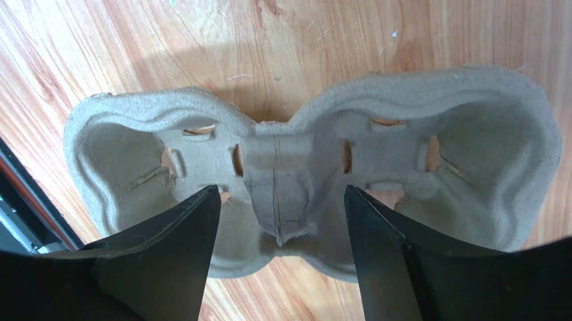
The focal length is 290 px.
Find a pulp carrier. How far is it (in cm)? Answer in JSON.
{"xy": [470, 147], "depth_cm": 12.9}
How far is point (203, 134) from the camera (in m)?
0.167
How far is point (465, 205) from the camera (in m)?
0.136
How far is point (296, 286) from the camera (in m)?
0.220
